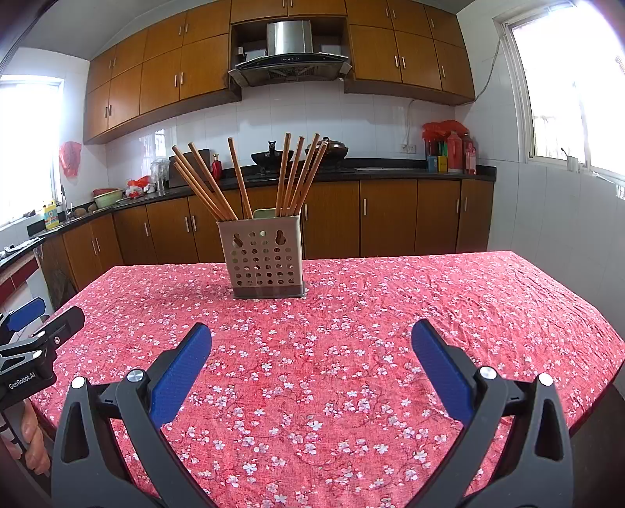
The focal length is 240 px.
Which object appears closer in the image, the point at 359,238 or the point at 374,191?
the point at 374,191

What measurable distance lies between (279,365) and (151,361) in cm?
18.2

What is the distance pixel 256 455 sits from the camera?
155mm

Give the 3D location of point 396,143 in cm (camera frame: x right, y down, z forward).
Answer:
(75.3, -98.7, 190.7)

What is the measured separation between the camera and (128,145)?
1755 mm

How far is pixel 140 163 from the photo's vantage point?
183.6cm

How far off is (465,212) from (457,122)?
926mm

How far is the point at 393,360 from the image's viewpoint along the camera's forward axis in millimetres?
260

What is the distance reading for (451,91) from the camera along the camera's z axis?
1399 mm

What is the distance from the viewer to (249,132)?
1.829 m

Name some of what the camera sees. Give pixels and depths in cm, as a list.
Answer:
- red tablecloth (352, 352): 28.2 cm

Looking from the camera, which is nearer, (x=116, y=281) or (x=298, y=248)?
(x=298, y=248)

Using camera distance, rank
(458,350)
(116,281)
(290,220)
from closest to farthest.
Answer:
(458,350)
(290,220)
(116,281)

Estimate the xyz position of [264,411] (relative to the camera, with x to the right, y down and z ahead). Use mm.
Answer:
(-48, 160, 204)

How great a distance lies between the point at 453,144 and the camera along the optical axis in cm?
155.5

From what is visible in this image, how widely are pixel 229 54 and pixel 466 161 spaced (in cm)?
202.5

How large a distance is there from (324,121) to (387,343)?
1.976 m

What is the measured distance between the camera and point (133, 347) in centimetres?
27.4
